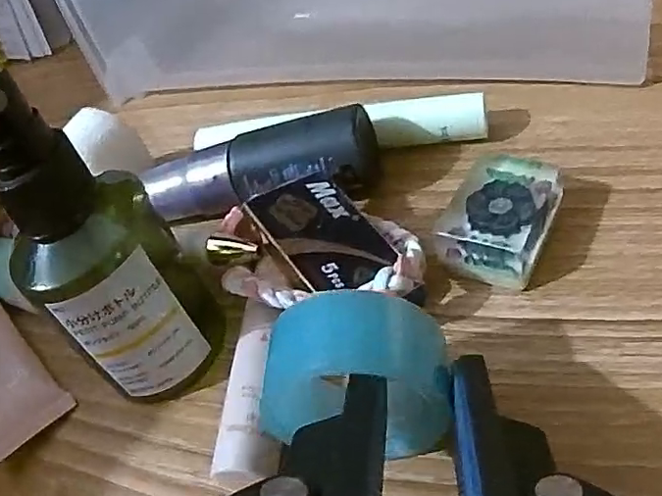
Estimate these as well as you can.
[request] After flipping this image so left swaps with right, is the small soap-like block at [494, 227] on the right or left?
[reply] left
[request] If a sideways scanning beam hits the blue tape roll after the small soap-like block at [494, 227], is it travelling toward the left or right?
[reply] left
